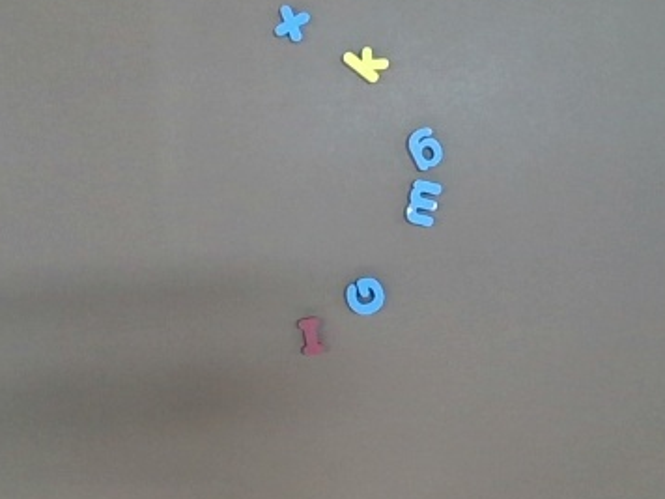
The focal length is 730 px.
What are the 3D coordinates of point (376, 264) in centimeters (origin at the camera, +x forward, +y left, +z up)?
(62.0, -3.7, -1.3)

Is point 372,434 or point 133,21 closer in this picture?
point 133,21

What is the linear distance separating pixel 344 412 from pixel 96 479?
0.758ft

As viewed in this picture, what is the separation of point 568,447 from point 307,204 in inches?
12.53

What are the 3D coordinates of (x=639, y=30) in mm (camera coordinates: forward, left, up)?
(608, -252, 179)

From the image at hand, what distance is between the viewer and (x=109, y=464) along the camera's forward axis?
24.81 inches

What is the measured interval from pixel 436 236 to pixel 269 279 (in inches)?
5.75

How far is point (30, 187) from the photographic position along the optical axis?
1.968ft

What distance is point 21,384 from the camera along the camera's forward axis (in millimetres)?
619

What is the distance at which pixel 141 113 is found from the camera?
59.7 cm

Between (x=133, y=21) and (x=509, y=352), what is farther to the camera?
(x=509, y=352)

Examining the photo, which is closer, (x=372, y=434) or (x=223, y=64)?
(x=223, y=64)

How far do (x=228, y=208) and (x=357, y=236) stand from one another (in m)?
0.11

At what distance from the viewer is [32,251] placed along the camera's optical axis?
606 mm

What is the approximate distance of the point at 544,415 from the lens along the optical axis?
64.3 centimetres

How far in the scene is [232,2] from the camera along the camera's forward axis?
590 mm

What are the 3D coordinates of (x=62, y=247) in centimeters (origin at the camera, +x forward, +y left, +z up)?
(60.7, 23.0, 0.2)

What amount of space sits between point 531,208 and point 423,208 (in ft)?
0.30

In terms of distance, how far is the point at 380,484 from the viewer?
643 mm

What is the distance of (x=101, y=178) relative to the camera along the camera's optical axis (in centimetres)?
60.2
